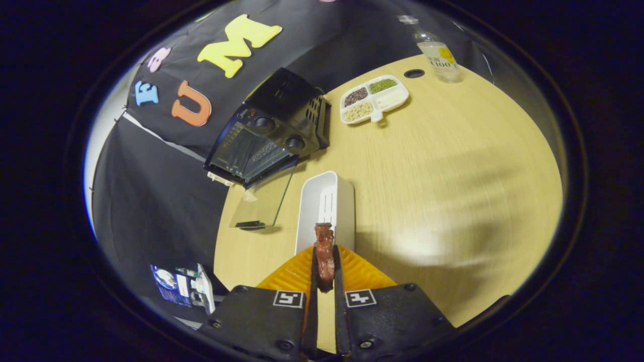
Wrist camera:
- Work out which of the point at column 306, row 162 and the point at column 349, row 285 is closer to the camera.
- Looks like the point at column 349, row 285.
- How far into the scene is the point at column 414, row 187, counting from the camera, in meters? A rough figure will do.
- 0.19m or so.
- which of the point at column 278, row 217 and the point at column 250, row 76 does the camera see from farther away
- Looks like the point at column 250, row 76.
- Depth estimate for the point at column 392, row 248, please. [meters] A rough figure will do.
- Looks like 0.17m.
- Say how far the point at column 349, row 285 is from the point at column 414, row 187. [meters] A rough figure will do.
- Approximately 0.16m.
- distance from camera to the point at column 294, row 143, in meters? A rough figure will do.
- I'd estimate 0.29m.
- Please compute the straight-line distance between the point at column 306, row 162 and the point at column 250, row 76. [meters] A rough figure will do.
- Just about 0.53m.
